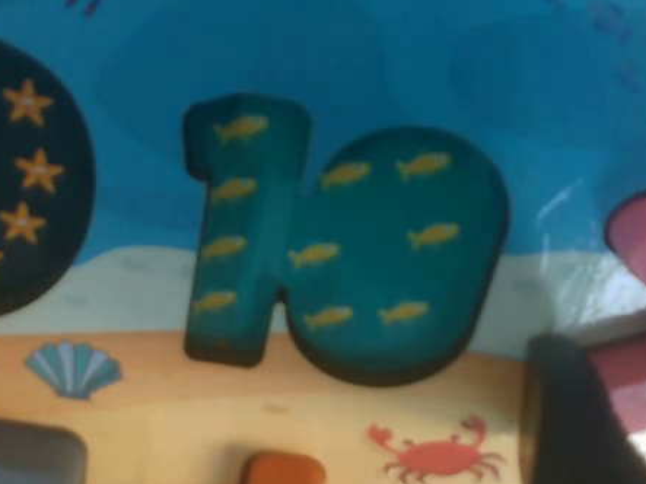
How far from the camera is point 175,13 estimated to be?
0.10 m

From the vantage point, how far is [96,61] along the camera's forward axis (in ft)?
0.35

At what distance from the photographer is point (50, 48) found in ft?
0.35

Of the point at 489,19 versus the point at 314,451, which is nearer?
the point at 489,19

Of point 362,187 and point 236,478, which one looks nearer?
point 362,187

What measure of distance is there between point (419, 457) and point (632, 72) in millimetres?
64

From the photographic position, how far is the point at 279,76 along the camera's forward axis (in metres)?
0.11

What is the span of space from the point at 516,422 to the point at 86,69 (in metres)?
0.08

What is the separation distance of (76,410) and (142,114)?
0.05m

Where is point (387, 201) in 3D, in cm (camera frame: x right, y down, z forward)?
(0.8, -0.5, 11.4)

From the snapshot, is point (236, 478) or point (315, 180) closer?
point (315, 180)

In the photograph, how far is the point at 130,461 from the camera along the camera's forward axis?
5.25 inches

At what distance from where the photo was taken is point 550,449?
0.272ft

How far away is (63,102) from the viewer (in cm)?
10.9

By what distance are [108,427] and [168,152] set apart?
44 millimetres

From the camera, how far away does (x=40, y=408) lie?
12.9 cm

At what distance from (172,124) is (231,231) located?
0.02m

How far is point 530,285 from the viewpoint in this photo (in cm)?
11.9

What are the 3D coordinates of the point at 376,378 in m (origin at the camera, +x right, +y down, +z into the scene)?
(0.008, 0.020, 0.126)

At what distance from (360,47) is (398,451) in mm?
62

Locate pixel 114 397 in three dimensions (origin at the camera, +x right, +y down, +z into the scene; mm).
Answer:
(-30, 22, 128)
